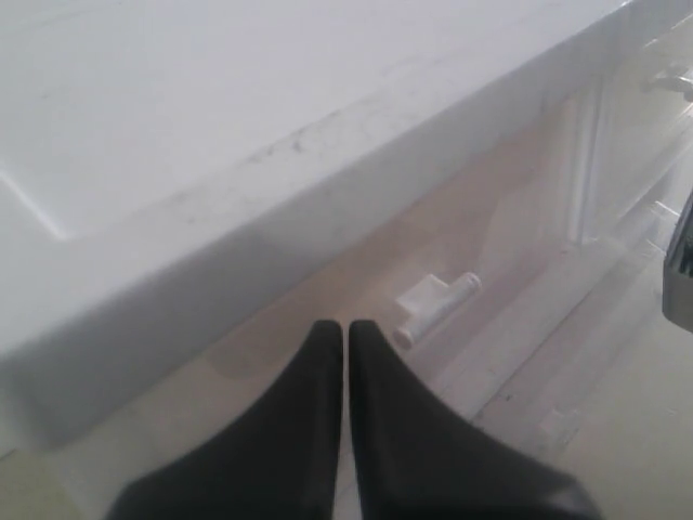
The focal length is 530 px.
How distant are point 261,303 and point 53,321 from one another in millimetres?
38

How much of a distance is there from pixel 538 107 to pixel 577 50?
26 millimetres

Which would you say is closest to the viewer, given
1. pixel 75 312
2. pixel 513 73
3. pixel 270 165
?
pixel 75 312

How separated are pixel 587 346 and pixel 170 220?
12.83 inches

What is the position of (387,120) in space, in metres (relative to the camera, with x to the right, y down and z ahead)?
(0.010, -0.028, 0.129)

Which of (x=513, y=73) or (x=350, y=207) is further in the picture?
(x=513, y=73)

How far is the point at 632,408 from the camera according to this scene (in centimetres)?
31.6

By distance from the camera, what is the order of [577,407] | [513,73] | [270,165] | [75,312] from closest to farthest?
1. [75,312]
2. [270,165]
3. [513,73]
4. [577,407]

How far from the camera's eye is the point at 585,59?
178mm

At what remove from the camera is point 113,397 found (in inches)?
3.56

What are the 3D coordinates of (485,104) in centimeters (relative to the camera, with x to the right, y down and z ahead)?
(3.8, -3.6, 14.6)

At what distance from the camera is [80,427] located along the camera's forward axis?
3.46 inches

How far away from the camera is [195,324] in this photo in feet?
0.320

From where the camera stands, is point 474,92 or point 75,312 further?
point 474,92

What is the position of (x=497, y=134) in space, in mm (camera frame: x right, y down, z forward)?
(44, -29, 154)

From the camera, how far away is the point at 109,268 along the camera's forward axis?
0.297 feet

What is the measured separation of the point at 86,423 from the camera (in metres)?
0.088

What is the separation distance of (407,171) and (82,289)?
0.076 meters

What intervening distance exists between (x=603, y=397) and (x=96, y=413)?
0.314 metres

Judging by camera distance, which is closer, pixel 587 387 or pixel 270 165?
pixel 270 165

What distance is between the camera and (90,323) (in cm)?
8.4

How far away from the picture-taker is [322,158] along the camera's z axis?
117mm

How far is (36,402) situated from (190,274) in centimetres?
3.0
